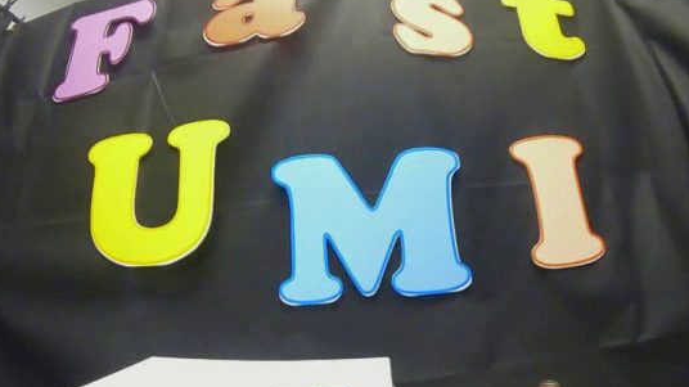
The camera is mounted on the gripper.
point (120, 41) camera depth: 843 millimetres
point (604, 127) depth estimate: 770 millimetres
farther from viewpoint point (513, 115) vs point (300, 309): point (513, 115)
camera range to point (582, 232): 705 millimetres
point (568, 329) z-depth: 645 millimetres
